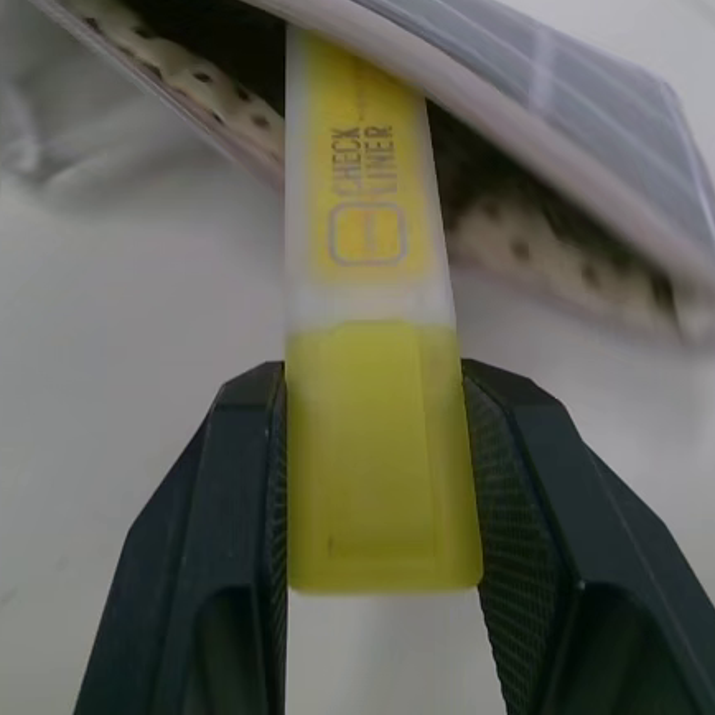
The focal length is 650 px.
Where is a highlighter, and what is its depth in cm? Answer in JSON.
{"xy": [369, 419], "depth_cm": 8.6}
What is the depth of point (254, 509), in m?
0.064
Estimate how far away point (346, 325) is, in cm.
9.2
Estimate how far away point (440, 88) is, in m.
0.108
